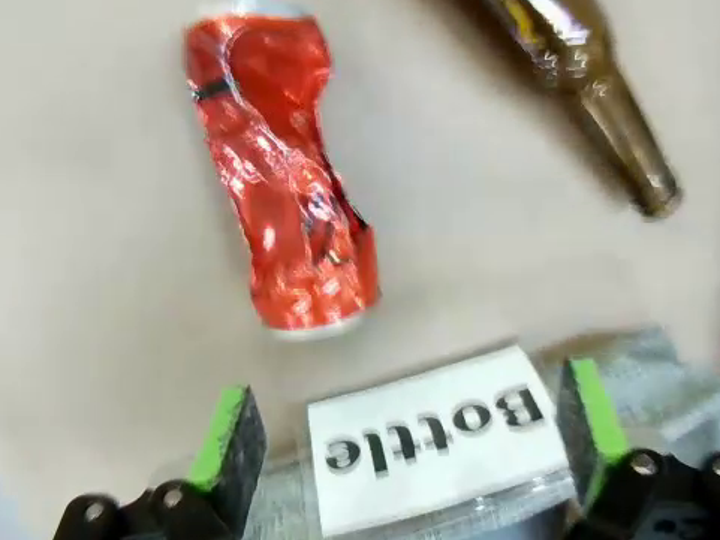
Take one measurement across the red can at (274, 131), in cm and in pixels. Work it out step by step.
True size ≈ 12.4 cm
Edges: (242, 0), (323, 327)
Apparent size = √((323 - 242)² + (327 - 0)²) = 337 px
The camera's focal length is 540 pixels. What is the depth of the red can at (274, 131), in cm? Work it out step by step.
Depth = focal length · true size / apparent size = 540 · 12.4 / 337 = 19.9 cm
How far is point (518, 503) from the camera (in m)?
0.180
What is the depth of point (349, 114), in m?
0.232
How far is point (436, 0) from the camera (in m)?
0.222
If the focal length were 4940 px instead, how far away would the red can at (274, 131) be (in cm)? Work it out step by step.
Depth = focal length · true size / apparent size = 4940 · 12.4 / 337 = 181.8 cm
